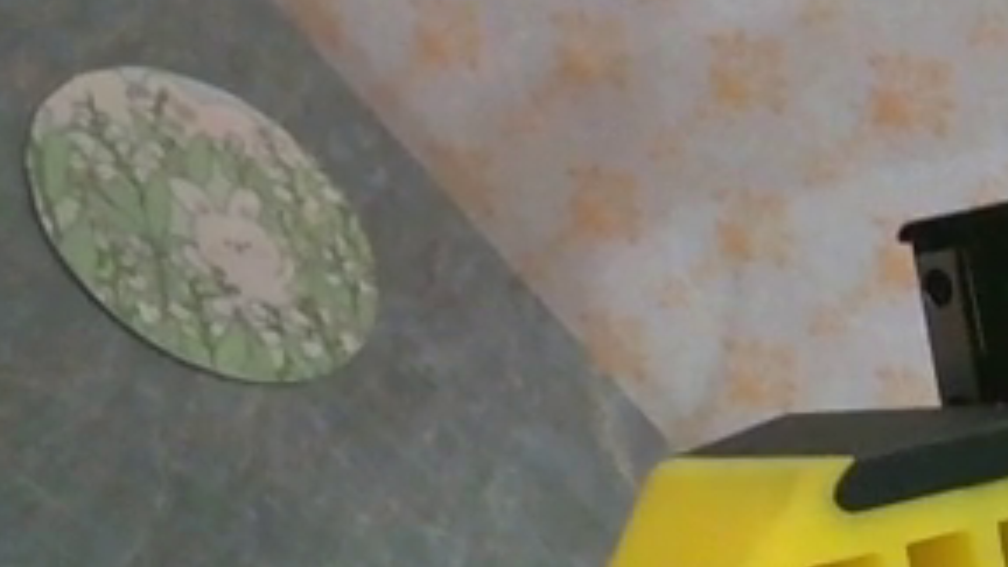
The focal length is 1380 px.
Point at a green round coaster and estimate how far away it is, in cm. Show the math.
Pixel: (187, 211)
Endpoints: (45, 100), (357, 349)
Apparent size = sqrt((357 - 45)^2 + (349 - 100)^2) = 399 px
Real size: about 17.9 cm
Depth = focal length * real size / apparent size = 1380 * 17.9 / 399 = 61.9 cm
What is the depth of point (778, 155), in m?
0.80
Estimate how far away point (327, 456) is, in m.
0.59
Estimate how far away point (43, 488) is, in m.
0.49
